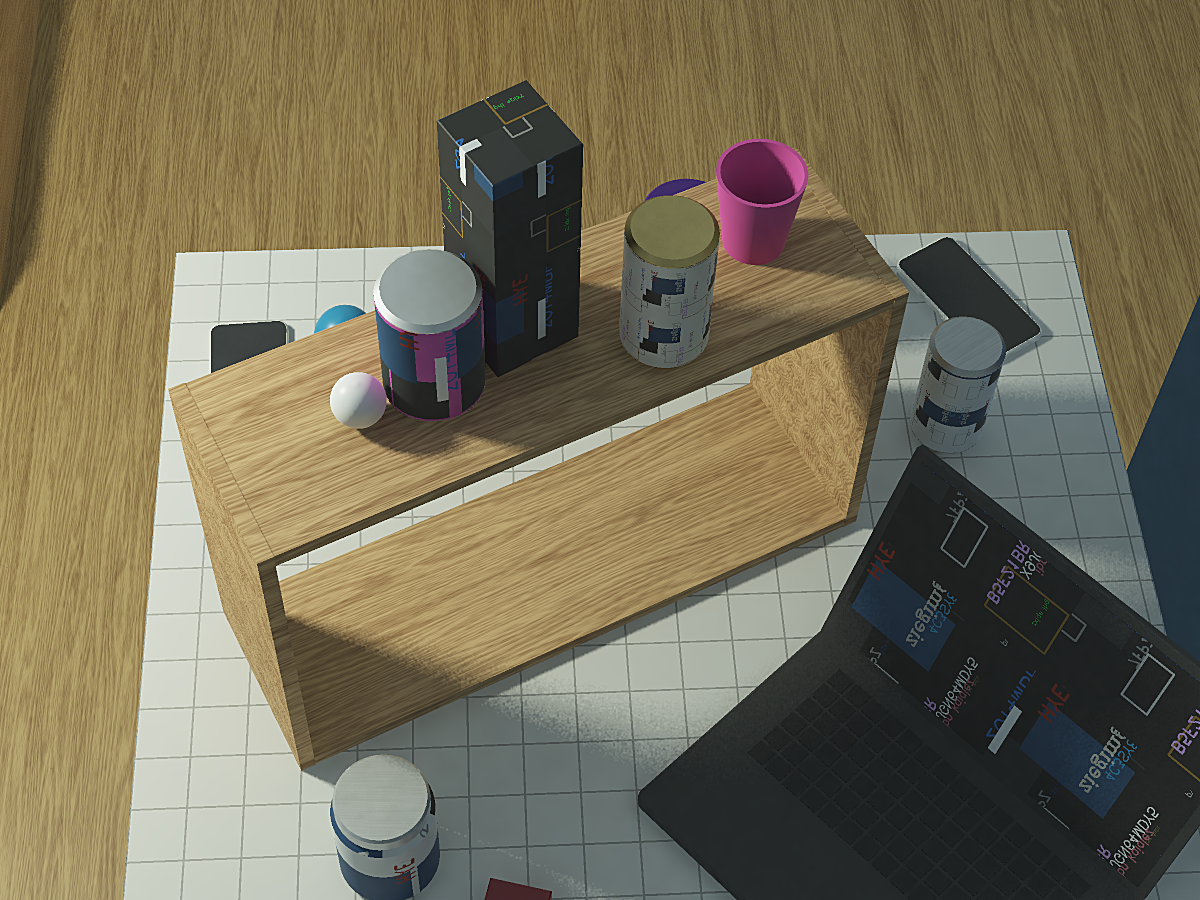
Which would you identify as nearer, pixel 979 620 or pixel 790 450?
pixel 979 620

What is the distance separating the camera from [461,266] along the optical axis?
1.408 m

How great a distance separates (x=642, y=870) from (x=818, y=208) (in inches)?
21.08

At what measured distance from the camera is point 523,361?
149.5 centimetres

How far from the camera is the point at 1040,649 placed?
1587 millimetres

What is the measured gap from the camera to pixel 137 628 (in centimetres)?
255.3

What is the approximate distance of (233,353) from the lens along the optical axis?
6.185 ft

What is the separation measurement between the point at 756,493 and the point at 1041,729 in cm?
33.8

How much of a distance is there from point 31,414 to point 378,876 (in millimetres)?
1377

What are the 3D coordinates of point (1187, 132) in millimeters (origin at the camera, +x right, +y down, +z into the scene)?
(881, -476, 3082)

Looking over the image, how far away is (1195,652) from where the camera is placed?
2168 mm

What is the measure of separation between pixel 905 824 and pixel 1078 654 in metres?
0.197

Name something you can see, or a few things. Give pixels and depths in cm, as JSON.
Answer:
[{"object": "can", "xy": [431, 334], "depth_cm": 138.1}]

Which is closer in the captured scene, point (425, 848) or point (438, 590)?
point (425, 848)

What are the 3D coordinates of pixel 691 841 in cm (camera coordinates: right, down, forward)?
(7.2, 30.8, 161.6)

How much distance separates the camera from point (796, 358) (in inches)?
69.14

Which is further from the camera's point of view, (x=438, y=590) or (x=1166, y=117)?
(x=1166, y=117)

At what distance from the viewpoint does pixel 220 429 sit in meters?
1.460
